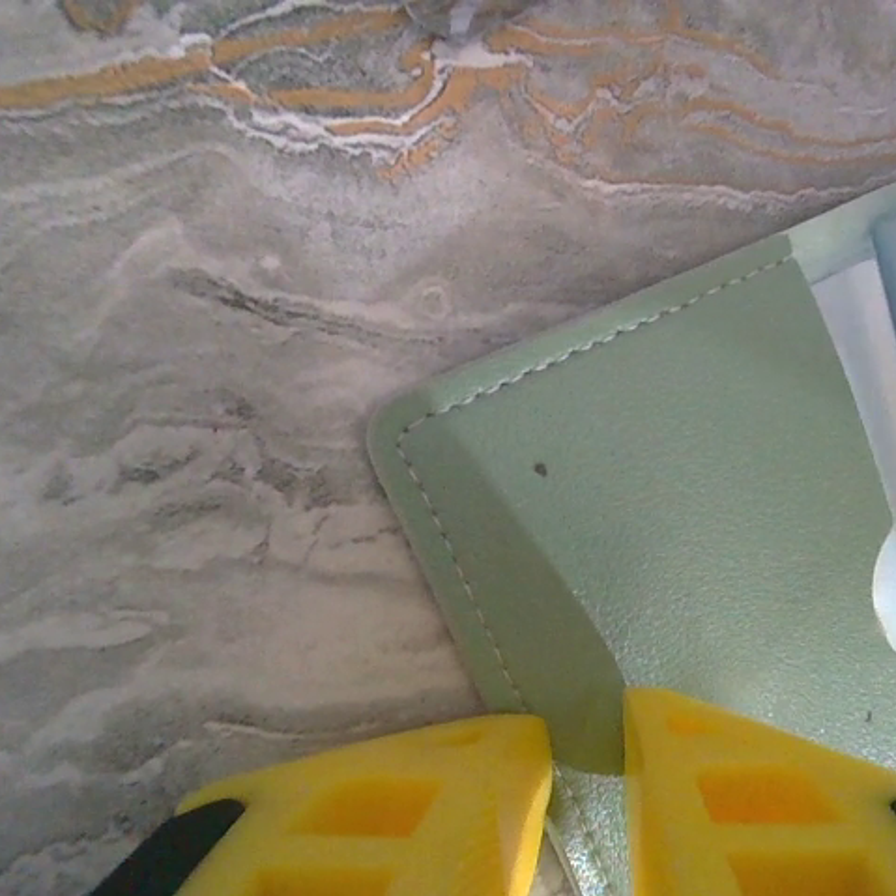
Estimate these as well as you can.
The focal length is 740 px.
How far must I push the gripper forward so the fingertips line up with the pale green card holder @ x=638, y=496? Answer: 7 mm
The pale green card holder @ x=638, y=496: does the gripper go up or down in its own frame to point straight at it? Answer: Up
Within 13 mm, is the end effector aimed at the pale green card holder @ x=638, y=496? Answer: No
